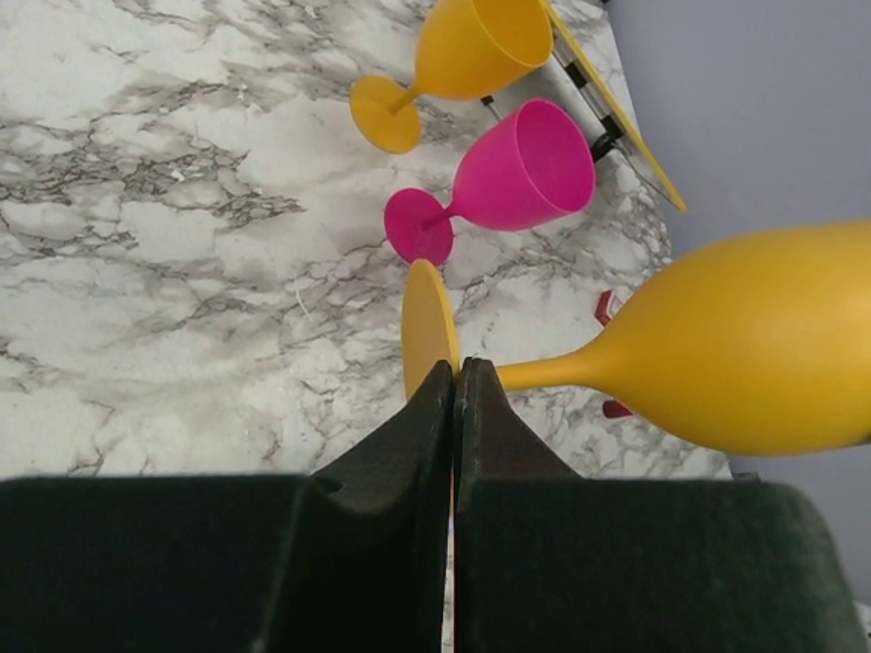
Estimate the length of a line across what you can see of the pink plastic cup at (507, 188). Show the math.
True span ≈ 18.3 cm
Edge pixels: (406, 259), (583, 135)
Apparent span = √((583 − 406)² + (259 − 135)²) = 216 px
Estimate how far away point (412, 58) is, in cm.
58.0
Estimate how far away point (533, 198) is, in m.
0.40
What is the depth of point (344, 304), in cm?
46.2
